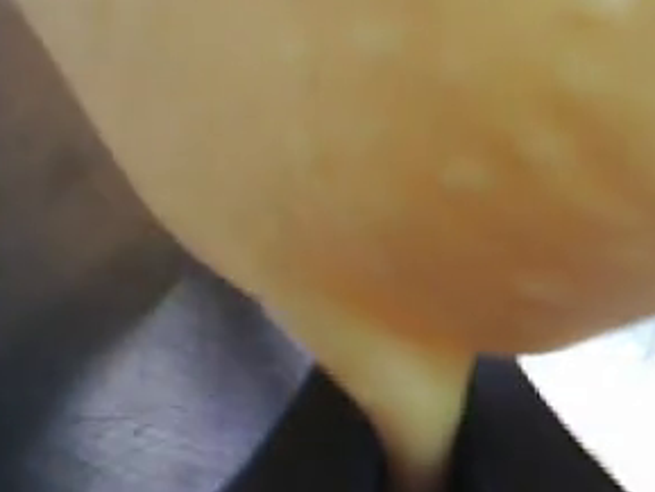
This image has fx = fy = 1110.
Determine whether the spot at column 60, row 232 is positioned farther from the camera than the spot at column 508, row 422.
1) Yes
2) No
1
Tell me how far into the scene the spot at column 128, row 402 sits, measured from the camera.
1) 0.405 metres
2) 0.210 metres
2
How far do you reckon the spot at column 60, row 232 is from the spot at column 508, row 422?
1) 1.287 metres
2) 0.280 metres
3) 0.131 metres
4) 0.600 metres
3
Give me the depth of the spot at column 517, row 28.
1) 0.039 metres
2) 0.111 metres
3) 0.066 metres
3
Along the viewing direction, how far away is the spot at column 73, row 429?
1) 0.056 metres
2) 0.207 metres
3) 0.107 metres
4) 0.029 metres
2
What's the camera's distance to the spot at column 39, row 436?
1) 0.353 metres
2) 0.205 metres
2
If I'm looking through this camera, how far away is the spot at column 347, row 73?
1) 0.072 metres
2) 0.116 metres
1
